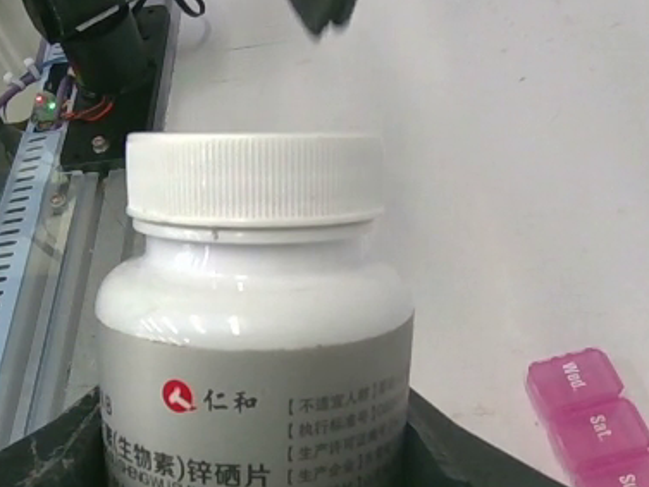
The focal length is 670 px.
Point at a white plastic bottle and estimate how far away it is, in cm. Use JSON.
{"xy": [257, 332], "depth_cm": 8.7}
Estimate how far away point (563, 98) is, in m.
0.469
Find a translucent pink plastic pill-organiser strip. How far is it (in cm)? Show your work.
Pixel: (601, 439)
Edge pixels: (569, 471), (645, 428)
Apparent size = sqrt((645 - 569)^2 + (471 - 428)^2) = 87 px
Real size: about 4.1 cm
Distance = focal length * real size / apparent size = 670 * 4.1 / 87 = 31.6 cm
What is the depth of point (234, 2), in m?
0.610
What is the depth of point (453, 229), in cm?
42.4
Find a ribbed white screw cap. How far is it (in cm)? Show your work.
Pixel: (203, 181)
Edge pixels: (128, 180), (379, 182)
Apparent size = sqrt((379 - 128)^2 + (182 - 180)^2) = 251 px
Real size: about 3.5 cm
Distance = focal length * real size / apparent size = 670 * 3.5 / 251 = 9.3 cm
